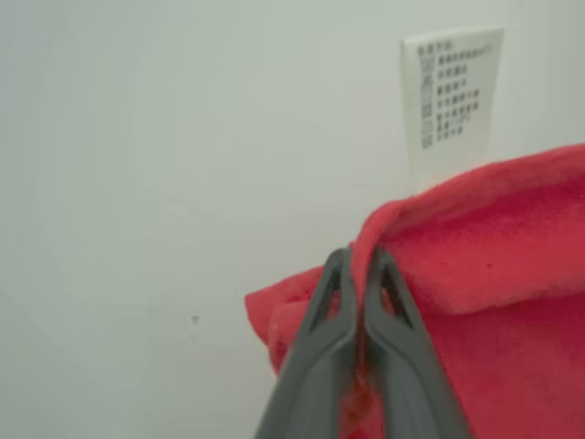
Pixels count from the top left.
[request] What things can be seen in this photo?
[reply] A red cloth, a white tag with dark printing, and the grey jaws of a gripper against a pale surface.
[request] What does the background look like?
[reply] It is a plain, pale grey-white surface.
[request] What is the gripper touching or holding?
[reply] The red cloth
[request] If I drew a straight line from pixel (193, 287) to the point seen at (42, 106), how long would it be?
[reply] Roughly 0.162 m
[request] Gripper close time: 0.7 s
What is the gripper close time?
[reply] 0.7 s
